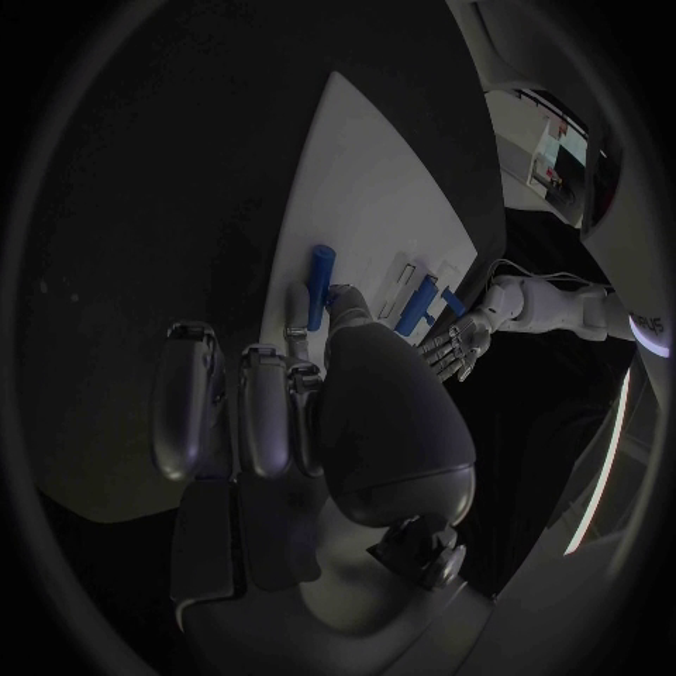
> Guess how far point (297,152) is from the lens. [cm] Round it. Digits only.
8
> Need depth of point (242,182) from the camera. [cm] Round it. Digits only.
7
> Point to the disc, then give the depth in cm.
Not visible
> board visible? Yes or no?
Yes
